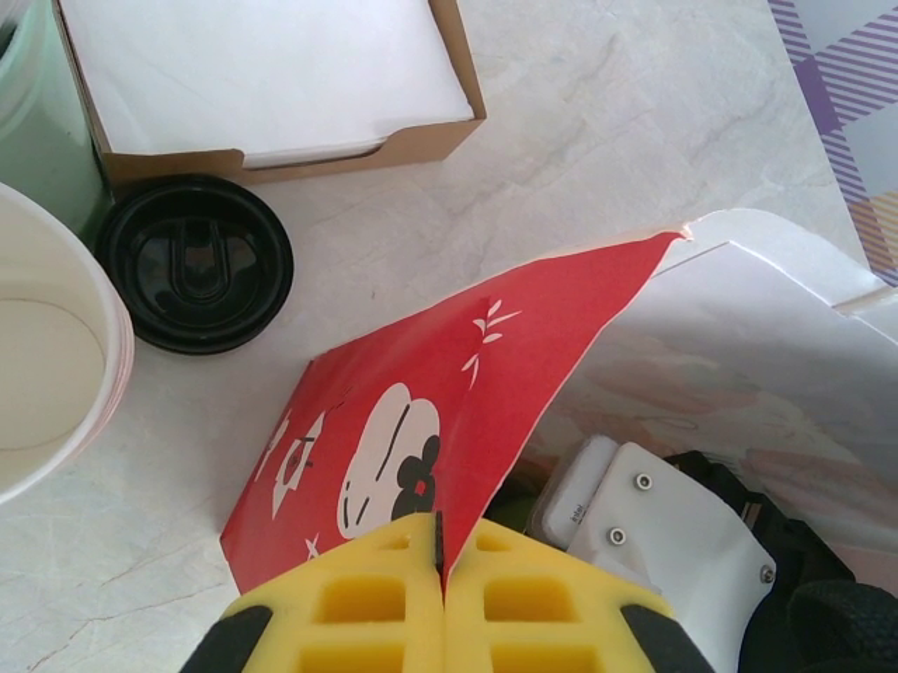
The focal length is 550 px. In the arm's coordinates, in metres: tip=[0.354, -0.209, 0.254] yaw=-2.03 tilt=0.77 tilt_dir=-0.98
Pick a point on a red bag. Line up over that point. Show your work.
Red bag: at (421, 407)
Spot straight below the gripper: (381, 523)
Offset right in the image ≈ 0.006 m
Offset up in the image ≈ 0.025 m
Image right, in the arm's axes = (cos(yaw), sin(yaw)) = (cos(-2.03), sin(-2.03)) = (-0.443, -0.896)
Image up, in the arm's axes = (-sin(yaw), cos(yaw)) = (0.896, -0.443)
Move = offset right · image right + offset up · image up = 0.006 · (-0.443, -0.896) + 0.025 · (0.896, -0.443) = (0.020, -0.016) m
Target = tip + move = (0.354, -0.209) + (0.020, -0.016) = (0.374, -0.225) m
Distance to move = √(0.020² + (-0.016)²) = 0.026 m
Lined up before the move (within 0.02 m)? 0.026 ≥ 0.02, so no
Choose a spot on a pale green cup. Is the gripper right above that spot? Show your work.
Pale green cup: at (28, 126)
Spot straight below the gripper: (381, 523)
Offset right in the image ≈ -0.091 m
Offset up in the image ≈ 0.114 m
Image right, in the arm's axes = (cos(yaw), sin(yaw)) = (cos(-2.03), sin(-2.03)) = (-0.443, -0.896)
Image up, in the arm's axes = (-sin(yaw), cos(yaw)) = (0.896, -0.443)
Move = offset right · image right + offset up · image up = -0.091 · (-0.443, -0.896) + 0.114 · (0.896, -0.443) = (0.142, 0.031) m
Target = tip + move = (0.354, -0.209) + (0.142, 0.031) = (0.496, -0.178) m
Distance to move = √(0.142² + 0.031²) = 0.145 m
Lined up (within 0.02 m)? 0.145 ≥ 0.02, so no
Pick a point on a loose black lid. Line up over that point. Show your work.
Loose black lid: at (194, 262)
Spot straight below the gripper: (381, 523)
Offset right in the image ≈ -0.040 m
Offset up in the image ≈ 0.111 m
Image right, in the arm's axes = (cos(yaw), sin(yaw)) = (cos(-2.03), sin(-2.03)) = (-0.443, -0.896)
Image up, in the arm's axes = (-sin(yaw), cos(yaw)) = (0.896, -0.443)
Move = offset right · image right + offset up · image up = -0.040 · (-0.443, -0.896) + 0.111 · (0.896, -0.443) = (0.117, -0.013) m
Target = tip + move = (0.354, -0.209) + (0.117, -0.013) = (0.471, -0.222) m
Distance to move = √(0.117² + (-0.013)²) = 0.118 m
Lined up before the move (within 0.02 m)? 0.118 ≥ 0.02, so no
